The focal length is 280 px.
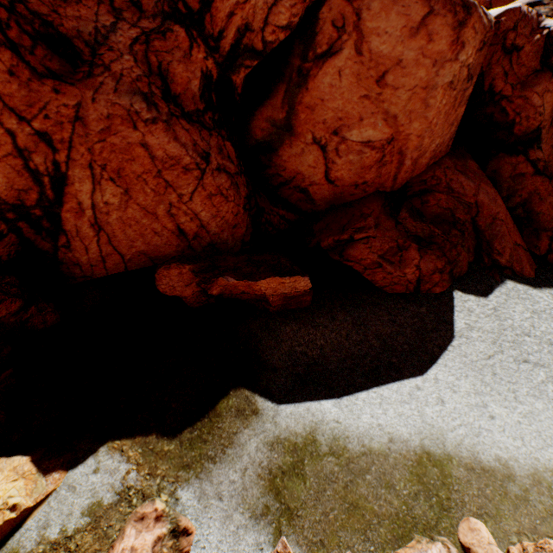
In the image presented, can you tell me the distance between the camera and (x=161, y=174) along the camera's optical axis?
38.5 ft

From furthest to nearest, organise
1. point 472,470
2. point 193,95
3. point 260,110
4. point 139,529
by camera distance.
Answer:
point 260,110 > point 193,95 > point 472,470 > point 139,529

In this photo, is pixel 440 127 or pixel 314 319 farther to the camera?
pixel 440 127

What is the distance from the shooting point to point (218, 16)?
11.3 metres

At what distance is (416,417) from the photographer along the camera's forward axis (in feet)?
29.3

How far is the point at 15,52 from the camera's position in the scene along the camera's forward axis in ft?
29.6

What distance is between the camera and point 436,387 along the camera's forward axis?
9805mm

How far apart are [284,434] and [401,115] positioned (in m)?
15.2

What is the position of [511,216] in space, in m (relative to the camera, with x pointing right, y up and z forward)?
(14.81, 3.78, 17.39)

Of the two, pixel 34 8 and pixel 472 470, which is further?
pixel 34 8

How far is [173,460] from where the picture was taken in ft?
25.6

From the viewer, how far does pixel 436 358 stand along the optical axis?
35.4 ft

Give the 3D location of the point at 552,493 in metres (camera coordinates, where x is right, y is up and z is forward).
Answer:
(7.41, -5.83, 7.42)

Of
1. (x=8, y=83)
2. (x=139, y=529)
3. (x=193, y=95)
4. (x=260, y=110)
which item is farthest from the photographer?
(x=260, y=110)

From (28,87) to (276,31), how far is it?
9.74 m

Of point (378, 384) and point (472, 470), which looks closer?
point (472, 470)

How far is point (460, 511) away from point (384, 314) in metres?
6.60

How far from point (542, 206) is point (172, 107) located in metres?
22.0

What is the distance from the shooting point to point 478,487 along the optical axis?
24.4 feet

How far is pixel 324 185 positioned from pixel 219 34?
8258 mm

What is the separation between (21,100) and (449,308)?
60.0 feet

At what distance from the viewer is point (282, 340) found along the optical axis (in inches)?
416

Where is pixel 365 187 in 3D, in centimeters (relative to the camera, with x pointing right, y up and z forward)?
(510, 510, 1577)
